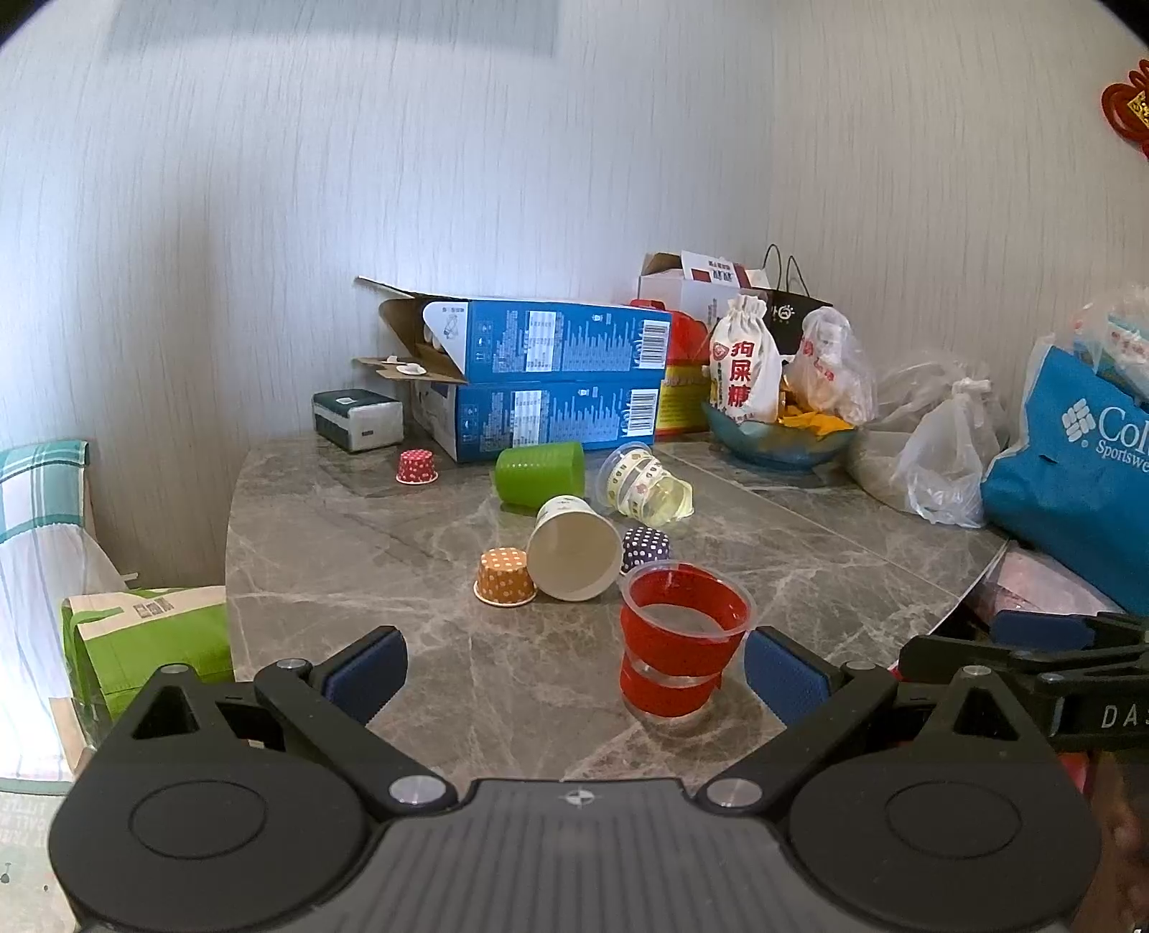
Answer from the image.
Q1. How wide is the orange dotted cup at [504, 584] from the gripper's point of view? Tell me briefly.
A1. That'd be about 4.0 cm.

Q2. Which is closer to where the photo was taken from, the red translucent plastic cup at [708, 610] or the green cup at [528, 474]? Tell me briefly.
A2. The red translucent plastic cup is nearer.

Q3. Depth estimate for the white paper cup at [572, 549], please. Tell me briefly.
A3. Roughly 39.0 cm.

